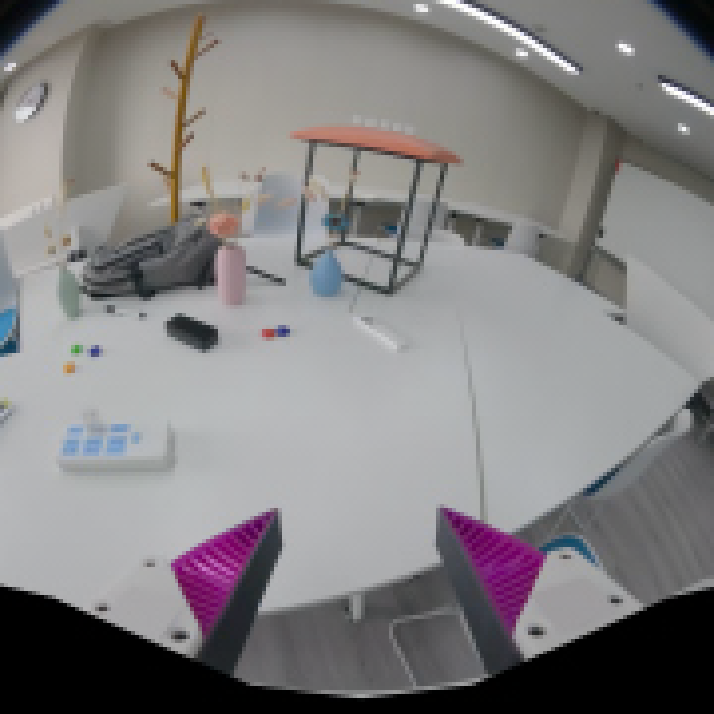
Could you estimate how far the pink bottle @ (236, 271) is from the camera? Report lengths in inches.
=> 31.5 inches.
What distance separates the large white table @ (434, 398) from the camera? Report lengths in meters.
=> 0.669 meters.
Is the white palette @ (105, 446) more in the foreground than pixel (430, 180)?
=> Yes.
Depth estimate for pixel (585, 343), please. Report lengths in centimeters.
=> 105.8 centimeters.
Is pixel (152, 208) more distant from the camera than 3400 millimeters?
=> No.
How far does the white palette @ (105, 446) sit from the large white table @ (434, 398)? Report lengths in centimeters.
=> 59.7 centimeters.
